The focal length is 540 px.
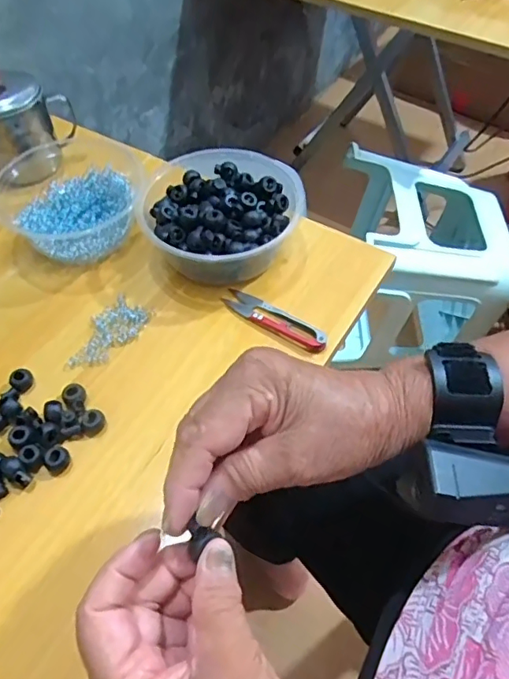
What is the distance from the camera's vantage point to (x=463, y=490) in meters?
0.24

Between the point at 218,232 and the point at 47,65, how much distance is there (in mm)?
481

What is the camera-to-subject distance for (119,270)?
494 millimetres

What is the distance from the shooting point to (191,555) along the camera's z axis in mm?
268

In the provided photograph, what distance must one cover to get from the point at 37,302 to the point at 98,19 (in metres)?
0.54

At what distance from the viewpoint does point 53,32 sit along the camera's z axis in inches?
28.77

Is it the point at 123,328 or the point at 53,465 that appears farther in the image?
the point at 123,328

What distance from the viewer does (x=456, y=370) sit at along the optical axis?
0.27 m

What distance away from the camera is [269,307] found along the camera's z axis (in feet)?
1.52

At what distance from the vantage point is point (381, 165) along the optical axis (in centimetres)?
89.7

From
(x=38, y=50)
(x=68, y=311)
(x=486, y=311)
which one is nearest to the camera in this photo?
(x=68, y=311)

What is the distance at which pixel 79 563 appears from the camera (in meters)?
0.35

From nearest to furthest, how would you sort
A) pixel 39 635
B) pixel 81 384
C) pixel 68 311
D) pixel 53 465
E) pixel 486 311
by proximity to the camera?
pixel 39 635 → pixel 53 465 → pixel 81 384 → pixel 68 311 → pixel 486 311

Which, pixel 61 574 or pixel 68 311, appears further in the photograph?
pixel 68 311

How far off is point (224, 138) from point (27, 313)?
32.61 inches

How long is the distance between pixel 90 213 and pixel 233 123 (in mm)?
775

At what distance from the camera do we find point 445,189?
36.77 inches

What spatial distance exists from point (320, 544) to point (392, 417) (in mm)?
208

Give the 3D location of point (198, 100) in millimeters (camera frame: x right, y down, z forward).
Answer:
(-111, -472, 1063)

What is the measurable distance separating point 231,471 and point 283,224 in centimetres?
28.5

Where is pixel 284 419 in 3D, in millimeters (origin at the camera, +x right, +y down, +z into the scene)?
(14, 38, 253)

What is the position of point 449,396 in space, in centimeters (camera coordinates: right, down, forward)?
(9.8, 2.9, 27.0)
